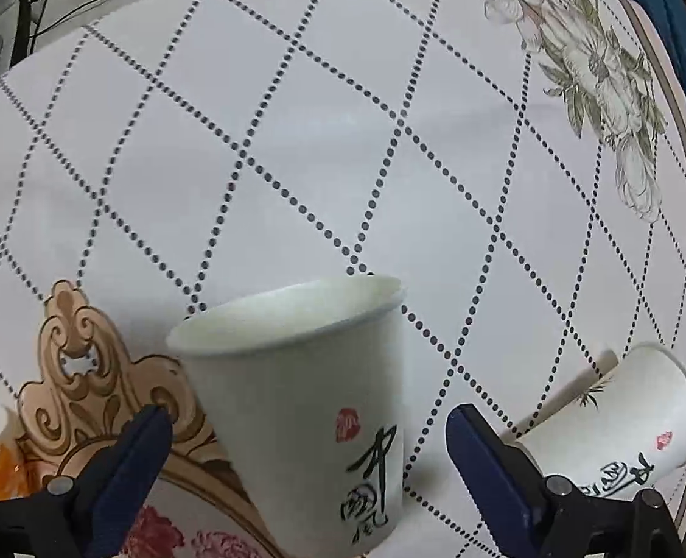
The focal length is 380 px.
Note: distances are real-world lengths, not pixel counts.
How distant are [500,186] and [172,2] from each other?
0.193 m

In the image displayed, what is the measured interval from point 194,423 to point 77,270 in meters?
0.090

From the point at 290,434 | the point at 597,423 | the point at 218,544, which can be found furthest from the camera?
the point at 218,544

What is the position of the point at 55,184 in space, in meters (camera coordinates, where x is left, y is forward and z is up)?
(0.138, 0.137, 0.049)

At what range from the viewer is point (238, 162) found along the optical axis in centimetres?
14.8

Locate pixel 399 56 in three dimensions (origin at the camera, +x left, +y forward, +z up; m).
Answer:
(-0.029, 0.155, 0.107)

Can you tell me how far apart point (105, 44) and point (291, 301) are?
6.69 inches

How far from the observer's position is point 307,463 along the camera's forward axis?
3.51 inches

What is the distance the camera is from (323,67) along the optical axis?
0.497 ft

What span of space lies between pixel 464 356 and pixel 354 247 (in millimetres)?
70

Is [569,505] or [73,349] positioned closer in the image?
[569,505]

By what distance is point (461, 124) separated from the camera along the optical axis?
0.522 feet

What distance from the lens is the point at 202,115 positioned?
0.145 meters

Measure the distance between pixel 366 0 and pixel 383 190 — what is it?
0.106 meters

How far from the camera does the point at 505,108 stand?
0.162 metres

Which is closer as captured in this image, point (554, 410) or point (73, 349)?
point (73, 349)

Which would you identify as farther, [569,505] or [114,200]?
[114,200]

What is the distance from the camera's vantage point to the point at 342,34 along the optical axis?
15.2 centimetres

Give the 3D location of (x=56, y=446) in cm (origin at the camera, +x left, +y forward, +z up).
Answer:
(14.9, 13.7, -8.7)

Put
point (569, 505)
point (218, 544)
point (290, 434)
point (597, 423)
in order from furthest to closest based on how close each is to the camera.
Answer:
point (218, 544) > point (597, 423) > point (290, 434) > point (569, 505)

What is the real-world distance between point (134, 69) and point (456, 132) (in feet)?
0.520

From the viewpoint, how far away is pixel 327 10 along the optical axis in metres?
0.151

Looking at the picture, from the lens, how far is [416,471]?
159 mm
